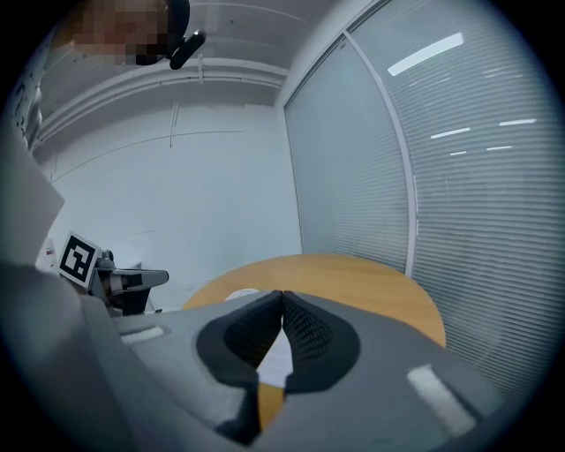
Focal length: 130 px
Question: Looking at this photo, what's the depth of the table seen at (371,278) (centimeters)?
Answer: Depth: 50.5 cm.

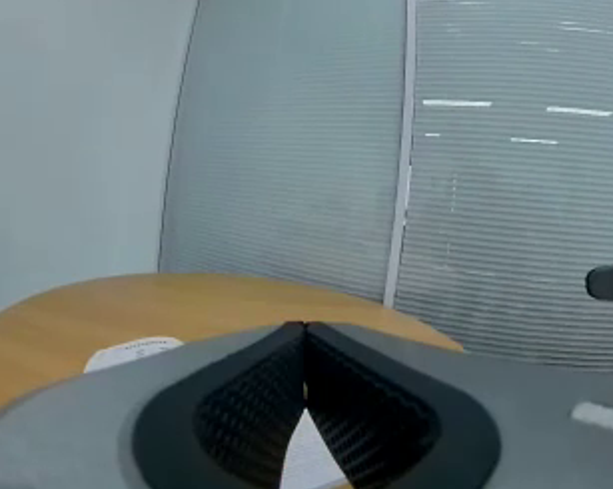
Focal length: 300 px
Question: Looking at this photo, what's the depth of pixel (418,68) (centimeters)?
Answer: Depth: 89.8 cm.

